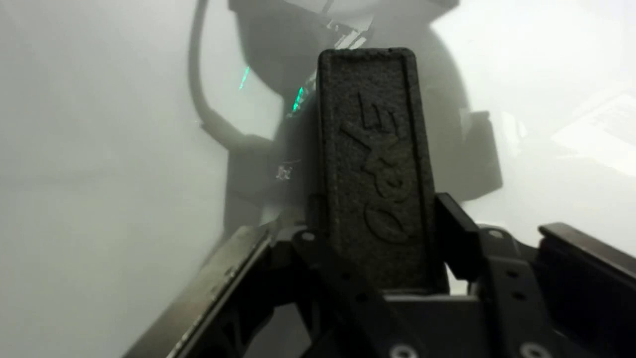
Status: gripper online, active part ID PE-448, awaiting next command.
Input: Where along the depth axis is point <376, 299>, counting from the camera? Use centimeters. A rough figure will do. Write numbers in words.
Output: nine centimetres
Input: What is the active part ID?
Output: The active part ID is PE-448.
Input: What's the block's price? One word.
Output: Unknown
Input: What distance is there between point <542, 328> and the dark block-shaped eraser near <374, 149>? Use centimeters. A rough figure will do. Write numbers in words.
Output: ten centimetres
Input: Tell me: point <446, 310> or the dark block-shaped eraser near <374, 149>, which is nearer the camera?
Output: point <446, 310>
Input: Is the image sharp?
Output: No, the image looks somewhat soft and hazy.
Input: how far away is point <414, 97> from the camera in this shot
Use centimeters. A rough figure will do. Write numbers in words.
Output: seventeen centimetres
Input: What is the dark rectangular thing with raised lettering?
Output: A dark block, possibly an eraser
